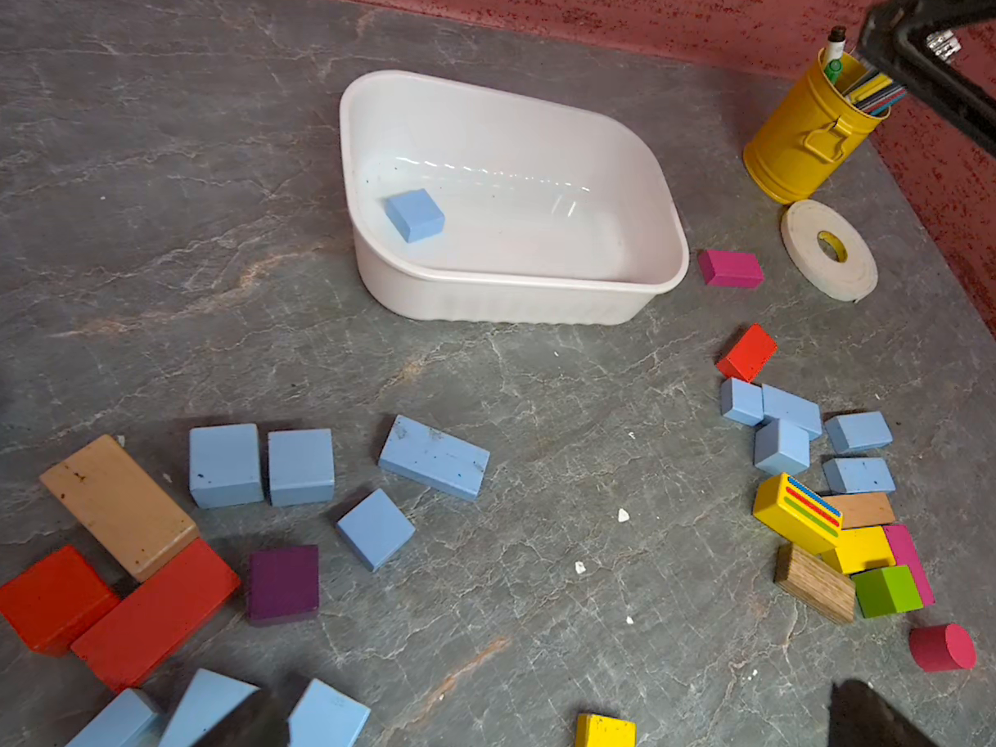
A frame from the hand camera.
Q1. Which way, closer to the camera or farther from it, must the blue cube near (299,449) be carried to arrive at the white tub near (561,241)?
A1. farther

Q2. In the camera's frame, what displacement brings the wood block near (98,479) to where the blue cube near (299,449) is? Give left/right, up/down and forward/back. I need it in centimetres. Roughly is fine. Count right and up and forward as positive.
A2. (+7, +1, +4)

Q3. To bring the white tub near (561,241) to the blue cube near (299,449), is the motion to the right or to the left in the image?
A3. left

